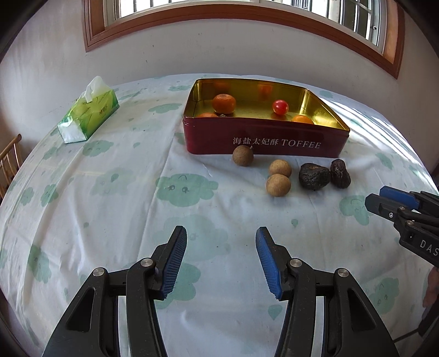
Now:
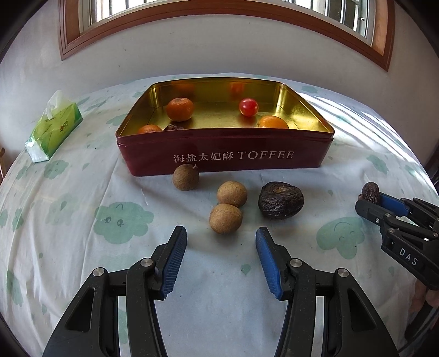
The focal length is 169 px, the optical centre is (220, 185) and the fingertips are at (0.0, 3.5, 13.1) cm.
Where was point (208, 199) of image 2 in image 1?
[261, 173]
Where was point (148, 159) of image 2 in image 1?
[210, 139]
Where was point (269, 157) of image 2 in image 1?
[303, 145]
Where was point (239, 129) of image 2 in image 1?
[280, 121]
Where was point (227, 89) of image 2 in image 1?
[258, 91]
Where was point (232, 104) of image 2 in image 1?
[264, 104]
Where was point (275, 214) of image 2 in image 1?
[312, 183]
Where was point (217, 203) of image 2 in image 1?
[270, 175]
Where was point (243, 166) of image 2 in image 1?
[283, 152]
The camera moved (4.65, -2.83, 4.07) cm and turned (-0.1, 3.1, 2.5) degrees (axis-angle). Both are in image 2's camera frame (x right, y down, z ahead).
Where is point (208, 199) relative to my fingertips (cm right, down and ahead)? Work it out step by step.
In image 1: (261, 173)
Lens distortion: small
Corrected for the turn = (261, 173) rotated by (0.1, -3.1, -2.5) degrees = (251, 171)
Shift in x = 251 − 208 = 43 px
Pixels from centre = 251 − 220 = 31 px
Depth = (focal length × move right − pixels from centre × move ahead) / shift = (169 × 4.65 − 31 × 4.07) / 43 = (785.85 − 126.17) / 43 = 659.68 / 43 = 15.3 cm
Right of the camera = (x − centre x) × depth / focal length = (208 − 220) × 15.3 / 169 = -1.1 cm
Down from the camera = (y − centre y) × depth / focal length = (199 − 185) × 15.3 / 169 = 1.3 cm
Offset = (right, down, depth) − fingertips = (-1.1, 1.3, 15.3) − (0.0, 3.5, 13.1) = (-1.1, -2.2, 2.2) cm
Between the fingers? no
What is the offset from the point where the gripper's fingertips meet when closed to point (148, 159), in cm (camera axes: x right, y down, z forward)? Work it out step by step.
In image 1: (210, 139)
Lens distortion: too large to triangulate
Depth ≈ 15.3 cm
Right of the camera ≈ -7.0 cm
Down from the camera ≈ -2.6 cm
Offset = (right, down, depth) − fingertips = (-7.0, -2.6, 15.3) − (0.0, 3.5, 13.1) = (-7.0, -6.1, 2.2) cm
Between the fingers? no
